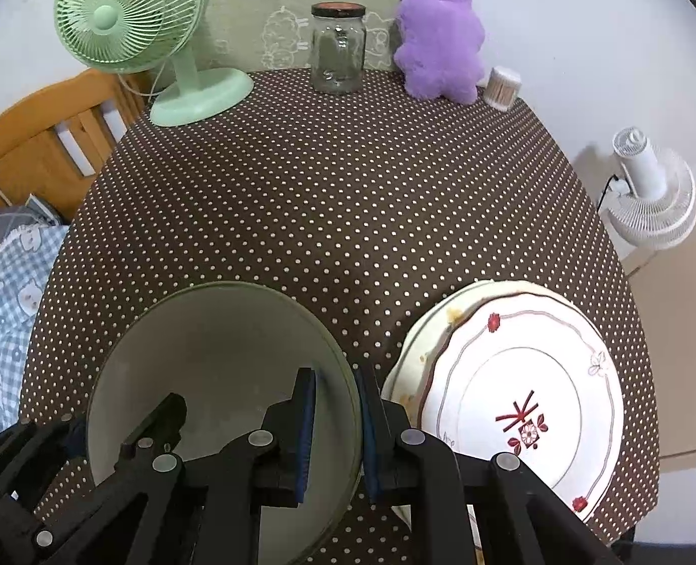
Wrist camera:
closer to camera: the plates seen at [516, 398] or the spot at [328, 248]? Format: JSON
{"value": "plates seen at [516, 398]"}
Which has the larger distance to the camera, the spot at [235, 536] or the spot at [483, 296]? Format: JSON
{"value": "spot at [483, 296]"}
Find the depth of the spot at [469, 222]. [metres] A rough figure will do. Format: JSON
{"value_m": 0.29}
